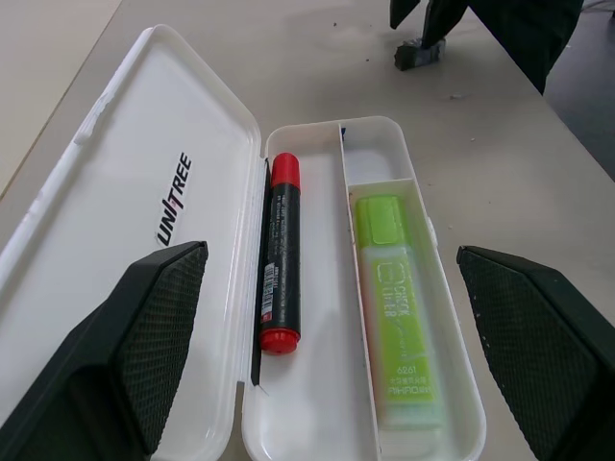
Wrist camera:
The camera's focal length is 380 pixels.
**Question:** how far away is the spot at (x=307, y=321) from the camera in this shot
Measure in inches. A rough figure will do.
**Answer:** 7 inches.

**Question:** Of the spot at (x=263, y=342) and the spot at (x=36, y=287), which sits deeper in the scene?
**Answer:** The spot at (x=263, y=342).

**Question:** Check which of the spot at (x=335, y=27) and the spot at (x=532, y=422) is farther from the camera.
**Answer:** The spot at (x=335, y=27).

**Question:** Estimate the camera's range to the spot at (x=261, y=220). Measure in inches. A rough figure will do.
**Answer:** 8 inches.

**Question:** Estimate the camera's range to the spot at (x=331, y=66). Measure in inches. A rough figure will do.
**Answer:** 13 inches.

